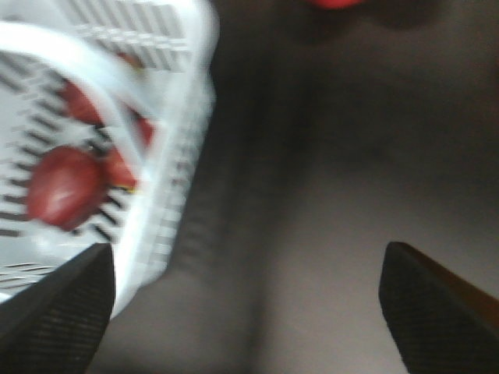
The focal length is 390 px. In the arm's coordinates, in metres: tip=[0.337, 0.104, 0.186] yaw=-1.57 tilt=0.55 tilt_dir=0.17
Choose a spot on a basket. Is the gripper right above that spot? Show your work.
Basket: at (170, 34)
Where the gripper would land: (271, 252)
Offset right in the image ~ -0.098 m
Offset up in the image ~ 0.206 m
Image right, in the arm's axes = (cos(yaw), sin(yaw)) = (cos(-1.57), sin(-1.57)) = (0.001, -1.000)
Image up, in the arm's axes = (-sin(yaw), cos(yaw)) = (1.000, 0.001)
Move = offset right * image right + offset up * image up = -0.098 * (0.001, -1.000) + 0.206 * (1.000, 0.001) = (0.206, 0.098) m
Goal = tip + move = (0.337, 0.104) + (0.206, 0.098) = (0.543, 0.202) m
Distance to move = sqrt(0.206**2 + 0.098**2) = 0.228 m
Lined up (within 0.02 m)? 0.228 >= 0.02, so no
